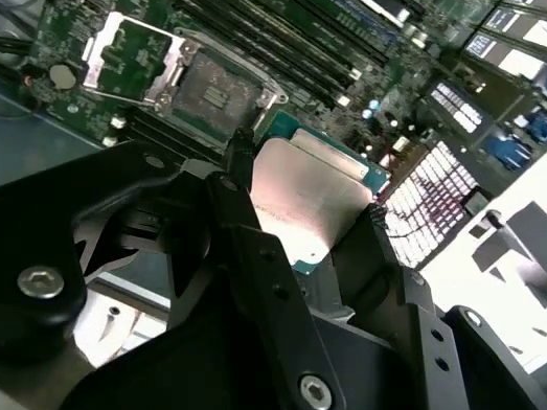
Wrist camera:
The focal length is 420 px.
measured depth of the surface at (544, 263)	33 centimetres
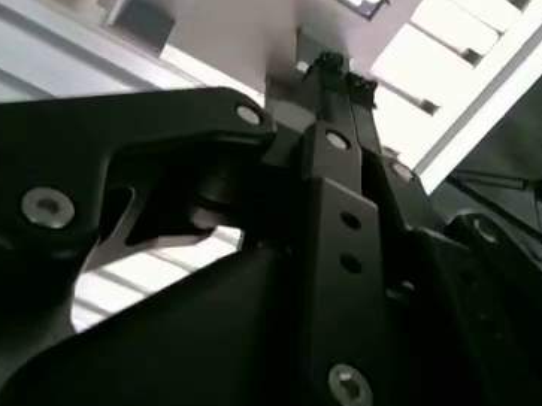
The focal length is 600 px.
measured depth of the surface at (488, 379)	8 centimetres
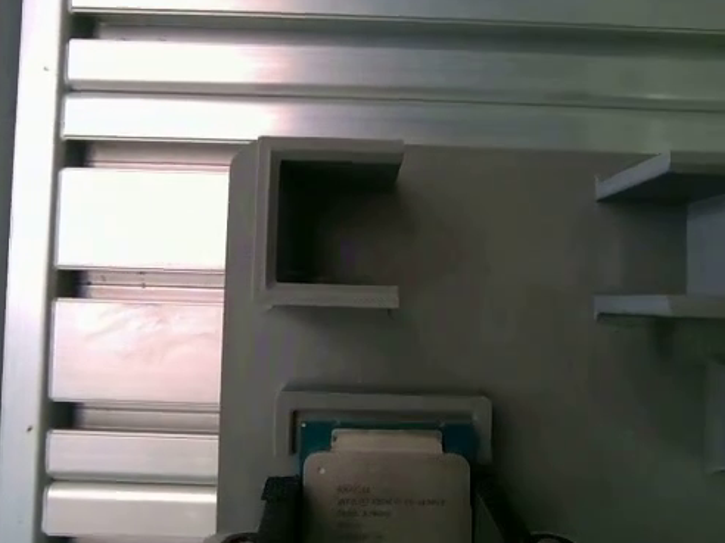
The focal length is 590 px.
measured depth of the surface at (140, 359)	18 centimetres
